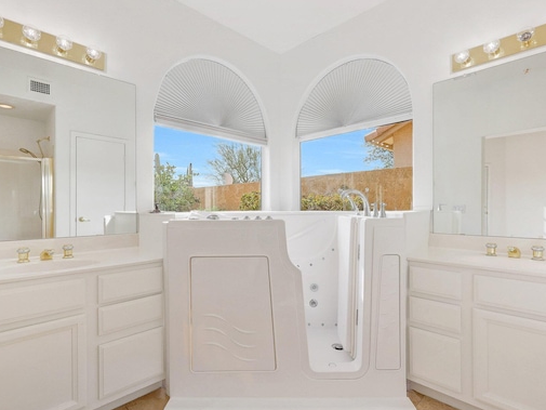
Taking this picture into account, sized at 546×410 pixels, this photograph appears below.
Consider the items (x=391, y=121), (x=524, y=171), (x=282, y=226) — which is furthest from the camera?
(x=391, y=121)

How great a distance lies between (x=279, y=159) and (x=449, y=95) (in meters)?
1.68

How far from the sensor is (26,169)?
173 centimetres

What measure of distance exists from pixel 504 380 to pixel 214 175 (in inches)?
100

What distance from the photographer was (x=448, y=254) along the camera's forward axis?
184 cm

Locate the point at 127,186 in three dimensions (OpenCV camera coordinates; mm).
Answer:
(-1045, -129, 2139)

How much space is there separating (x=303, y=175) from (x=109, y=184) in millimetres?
1890

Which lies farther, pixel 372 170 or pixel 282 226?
pixel 372 170

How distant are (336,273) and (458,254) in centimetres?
83

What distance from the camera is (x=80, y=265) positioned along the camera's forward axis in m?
1.65

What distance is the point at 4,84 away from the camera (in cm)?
168

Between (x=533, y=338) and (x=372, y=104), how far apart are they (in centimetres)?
200

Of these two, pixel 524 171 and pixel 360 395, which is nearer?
pixel 360 395

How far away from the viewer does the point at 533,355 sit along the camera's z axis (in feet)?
4.35

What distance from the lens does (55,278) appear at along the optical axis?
136 centimetres

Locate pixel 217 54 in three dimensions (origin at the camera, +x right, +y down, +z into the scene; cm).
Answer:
(-51, -138, 278)

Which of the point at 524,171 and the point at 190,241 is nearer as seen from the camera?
the point at 190,241

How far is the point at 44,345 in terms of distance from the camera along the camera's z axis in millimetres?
1325

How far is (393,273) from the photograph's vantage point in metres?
1.58

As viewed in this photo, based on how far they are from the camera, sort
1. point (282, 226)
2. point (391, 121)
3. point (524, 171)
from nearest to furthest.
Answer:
point (282, 226) → point (524, 171) → point (391, 121)

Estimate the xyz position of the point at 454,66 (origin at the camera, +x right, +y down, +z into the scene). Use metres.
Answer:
(1.27, -0.96, 2.10)

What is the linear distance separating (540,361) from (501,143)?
1.26m

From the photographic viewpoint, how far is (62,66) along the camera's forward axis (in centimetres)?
188
